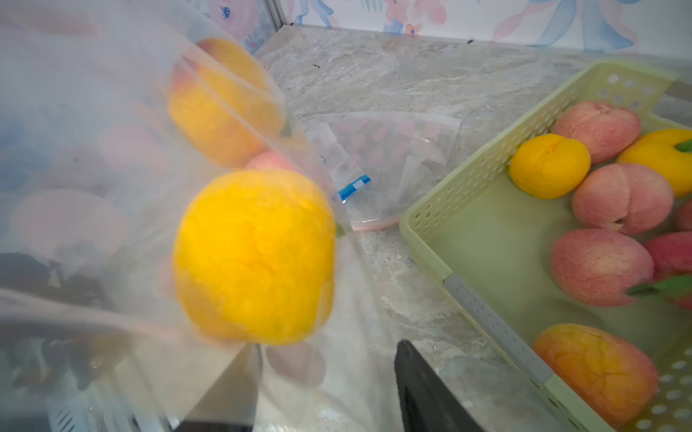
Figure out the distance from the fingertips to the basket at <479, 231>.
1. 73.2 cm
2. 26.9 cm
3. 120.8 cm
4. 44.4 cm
2
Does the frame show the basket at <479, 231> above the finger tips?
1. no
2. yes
2
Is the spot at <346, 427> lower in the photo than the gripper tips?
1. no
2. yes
2
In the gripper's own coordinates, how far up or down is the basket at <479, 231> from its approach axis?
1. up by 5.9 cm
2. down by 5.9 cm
2
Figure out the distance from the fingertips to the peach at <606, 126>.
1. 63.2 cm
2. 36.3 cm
2
